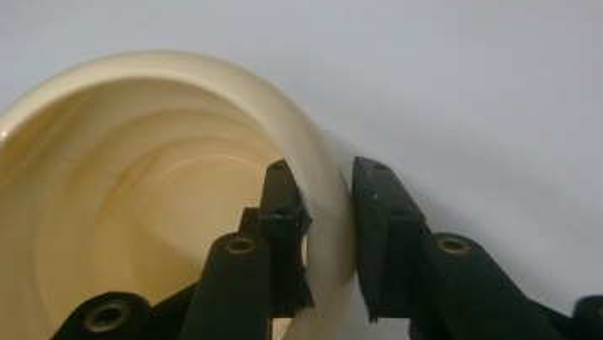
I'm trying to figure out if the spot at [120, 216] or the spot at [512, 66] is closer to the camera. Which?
spot at [120, 216]
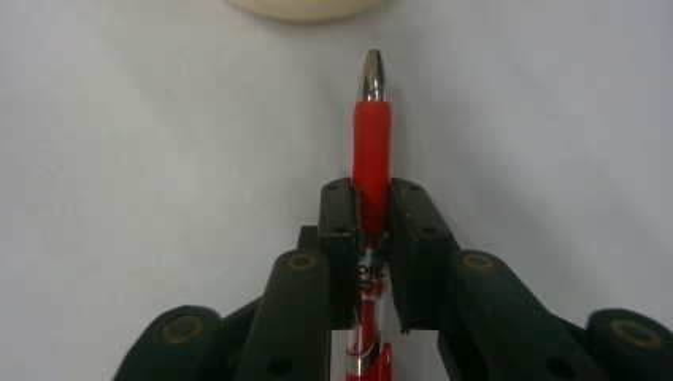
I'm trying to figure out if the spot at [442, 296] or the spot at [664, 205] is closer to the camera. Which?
spot at [442, 296]
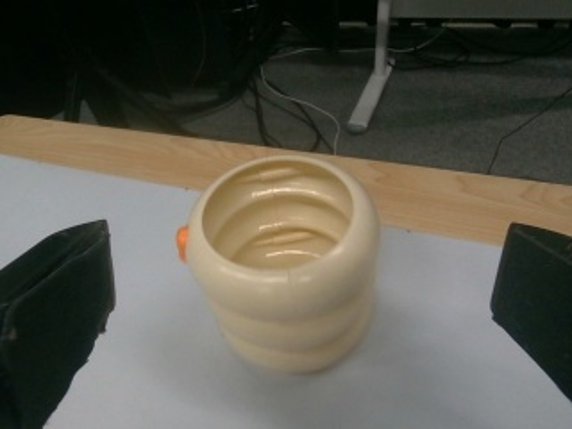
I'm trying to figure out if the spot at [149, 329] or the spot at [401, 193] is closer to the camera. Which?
spot at [149, 329]
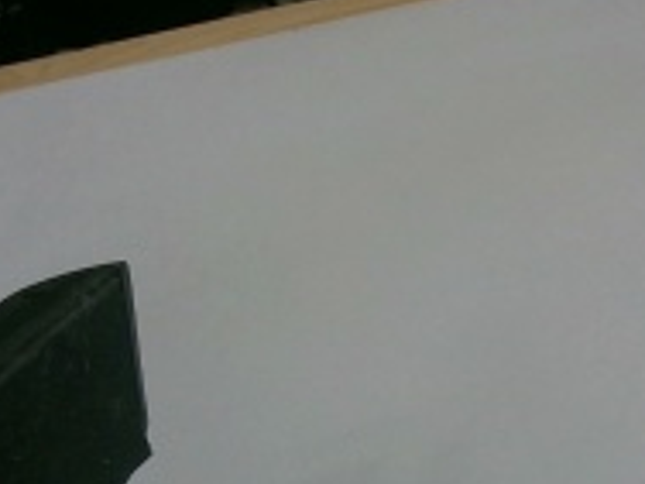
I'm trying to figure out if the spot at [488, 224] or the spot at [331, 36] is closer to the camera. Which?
spot at [488, 224]
